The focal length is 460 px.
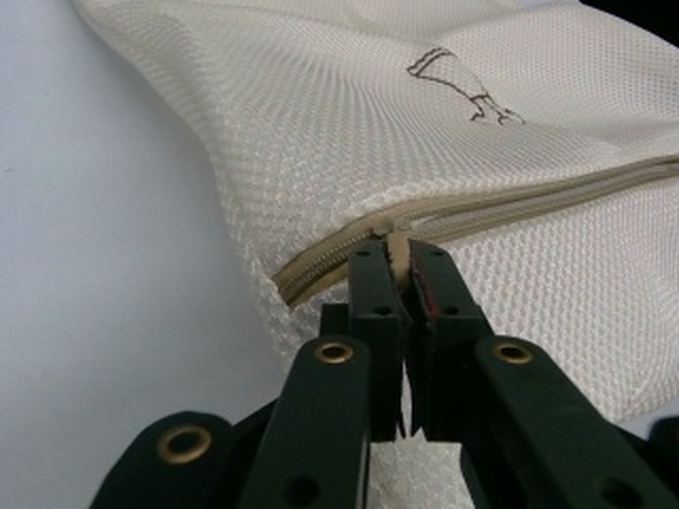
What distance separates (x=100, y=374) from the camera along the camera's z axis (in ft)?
0.51

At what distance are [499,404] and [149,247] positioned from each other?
6.39 inches

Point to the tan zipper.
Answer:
[537,196]

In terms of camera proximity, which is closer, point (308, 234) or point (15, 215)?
point (308, 234)

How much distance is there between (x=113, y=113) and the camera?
0.22 metres

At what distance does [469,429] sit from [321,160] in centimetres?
10.2

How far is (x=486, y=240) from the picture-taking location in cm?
17.1

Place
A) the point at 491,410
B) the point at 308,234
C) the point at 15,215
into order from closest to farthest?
the point at 491,410 < the point at 308,234 < the point at 15,215

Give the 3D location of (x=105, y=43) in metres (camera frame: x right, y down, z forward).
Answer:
(-0.123, -0.111, 0.242)

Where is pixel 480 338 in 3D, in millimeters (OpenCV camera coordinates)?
(24, 14, 76)

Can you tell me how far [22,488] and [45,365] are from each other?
0.04 meters

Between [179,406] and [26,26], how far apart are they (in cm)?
20.7

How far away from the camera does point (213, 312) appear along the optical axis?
0.18 meters

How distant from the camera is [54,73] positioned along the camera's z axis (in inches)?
8.65

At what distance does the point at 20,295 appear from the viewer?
0.528 ft

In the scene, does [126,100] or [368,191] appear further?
[126,100]

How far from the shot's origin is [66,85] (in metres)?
0.22

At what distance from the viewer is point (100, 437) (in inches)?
5.73
